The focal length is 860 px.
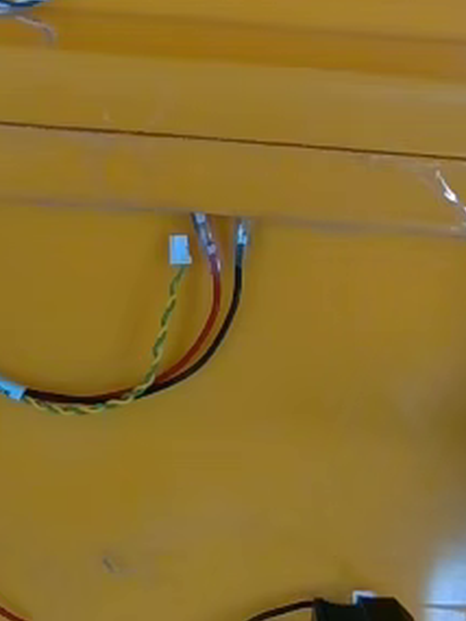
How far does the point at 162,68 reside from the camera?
0.162 metres

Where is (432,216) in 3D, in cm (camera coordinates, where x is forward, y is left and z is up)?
(17.8, -3.9, 1.9)

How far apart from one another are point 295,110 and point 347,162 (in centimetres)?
1.5

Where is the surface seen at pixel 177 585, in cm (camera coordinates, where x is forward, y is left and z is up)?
(28.3, 1.8, -8.6)

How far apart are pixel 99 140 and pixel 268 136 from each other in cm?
3.3

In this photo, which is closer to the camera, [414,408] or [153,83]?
[153,83]

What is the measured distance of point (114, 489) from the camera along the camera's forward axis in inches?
10.57

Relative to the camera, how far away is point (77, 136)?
165mm

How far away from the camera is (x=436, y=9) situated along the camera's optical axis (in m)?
0.225

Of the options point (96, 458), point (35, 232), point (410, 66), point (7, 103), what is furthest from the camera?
point (96, 458)

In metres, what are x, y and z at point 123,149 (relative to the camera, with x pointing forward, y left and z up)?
(0.167, 0.022, 0.032)

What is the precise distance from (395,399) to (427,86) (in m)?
0.120

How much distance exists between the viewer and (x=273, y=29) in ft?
0.728

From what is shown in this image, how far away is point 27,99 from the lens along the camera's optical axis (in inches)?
6.35

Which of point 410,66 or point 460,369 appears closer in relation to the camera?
point 410,66

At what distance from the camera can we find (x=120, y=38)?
0.193 meters

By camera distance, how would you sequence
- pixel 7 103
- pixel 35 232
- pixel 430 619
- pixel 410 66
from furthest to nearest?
pixel 430 619 > pixel 35 232 > pixel 410 66 > pixel 7 103

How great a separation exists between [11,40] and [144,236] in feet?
0.269

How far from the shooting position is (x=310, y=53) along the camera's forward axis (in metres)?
0.196

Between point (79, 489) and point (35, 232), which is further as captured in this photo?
point (79, 489)

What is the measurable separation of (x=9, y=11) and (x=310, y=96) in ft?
0.305

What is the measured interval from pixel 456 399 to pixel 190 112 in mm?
142

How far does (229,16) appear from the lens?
0.220 m
